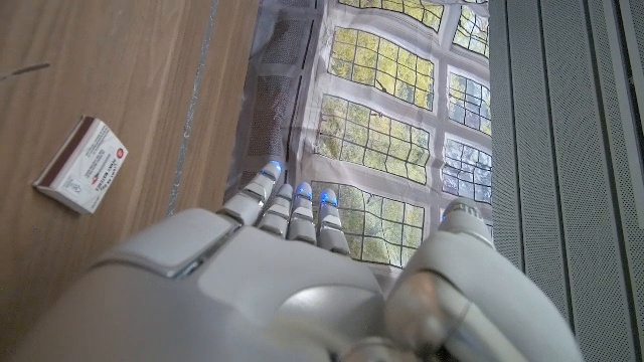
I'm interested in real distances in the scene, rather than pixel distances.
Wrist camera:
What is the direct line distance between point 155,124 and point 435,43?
Point 435,43 lies at a distance from point 155,124 of about 83.3cm.
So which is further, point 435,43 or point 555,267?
Of point 435,43 and point 555,267, the more remote from the camera is point 555,267.
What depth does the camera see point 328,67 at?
From the lens, point 328,67 is about 61.6cm away.
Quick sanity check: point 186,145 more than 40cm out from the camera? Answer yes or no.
no
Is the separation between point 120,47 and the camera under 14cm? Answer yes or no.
no
